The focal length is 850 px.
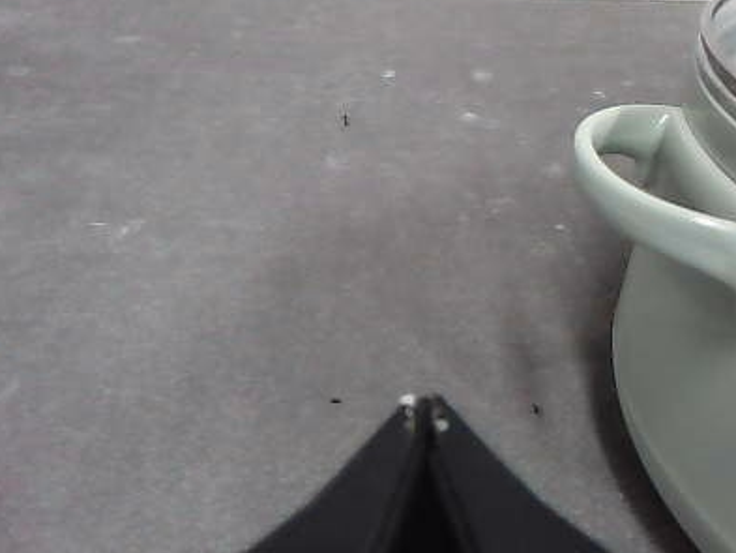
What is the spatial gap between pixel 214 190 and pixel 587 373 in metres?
0.214

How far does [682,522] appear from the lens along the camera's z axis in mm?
240

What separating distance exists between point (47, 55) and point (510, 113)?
312 mm

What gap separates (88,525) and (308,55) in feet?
1.337

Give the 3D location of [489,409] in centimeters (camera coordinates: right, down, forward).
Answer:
(4.4, 4.8, 30.8)

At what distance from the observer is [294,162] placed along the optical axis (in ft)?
1.526

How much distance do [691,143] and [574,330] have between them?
0.141m

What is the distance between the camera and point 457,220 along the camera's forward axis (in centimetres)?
41.7

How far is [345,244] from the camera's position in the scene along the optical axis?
1.304 ft

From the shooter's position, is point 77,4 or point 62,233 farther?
point 77,4

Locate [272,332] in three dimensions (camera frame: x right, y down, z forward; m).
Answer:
(-0.038, 0.022, 0.343)

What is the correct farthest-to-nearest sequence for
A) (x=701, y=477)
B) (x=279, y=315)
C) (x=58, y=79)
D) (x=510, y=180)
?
(x=58, y=79)
(x=510, y=180)
(x=279, y=315)
(x=701, y=477)

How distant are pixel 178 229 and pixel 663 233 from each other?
269 millimetres

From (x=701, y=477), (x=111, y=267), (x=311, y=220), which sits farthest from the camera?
(x=311, y=220)

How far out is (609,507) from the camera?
273 millimetres

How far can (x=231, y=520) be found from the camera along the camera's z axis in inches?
10.56

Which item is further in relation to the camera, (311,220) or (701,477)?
(311,220)

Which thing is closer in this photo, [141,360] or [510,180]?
[141,360]

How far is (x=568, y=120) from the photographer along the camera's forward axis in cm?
51.7

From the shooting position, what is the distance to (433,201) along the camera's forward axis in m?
0.433

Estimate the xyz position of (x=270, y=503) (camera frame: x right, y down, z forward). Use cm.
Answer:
(-3.0, 7.1, 27.3)

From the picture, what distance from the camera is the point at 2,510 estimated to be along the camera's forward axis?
27.1cm

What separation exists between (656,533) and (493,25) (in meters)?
0.488
